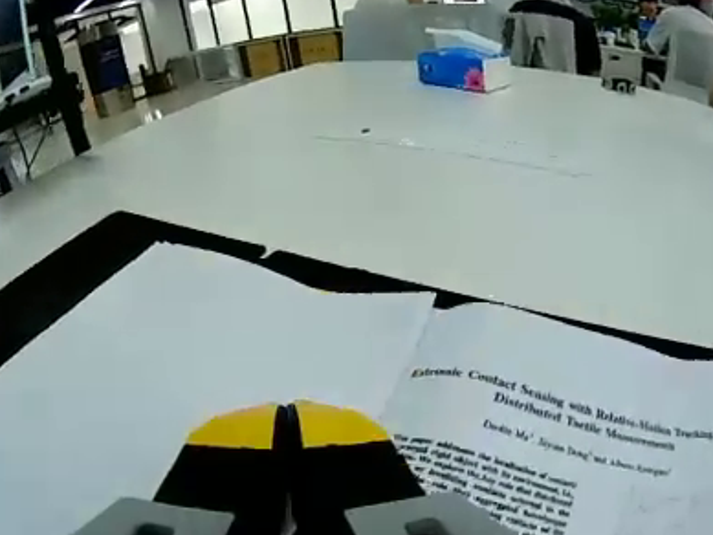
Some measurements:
camera to the long white table at (x=523, y=189) distance pls
No need to be exact. Use a full sentence.

The long white table at (x=523, y=189) is at a depth of 26 cm.

camera to point (x=43, y=244) distance pls
No need to be exact. Use a full sentence.

Point (x=43, y=244) is at a depth of 27 cm.

camera to the blank sheet at (x=156, y=391) distance pls
No need to be exact. Use a full sentence.

The blank sheet at (x=156, y=391) is at a depth of 14 cm.

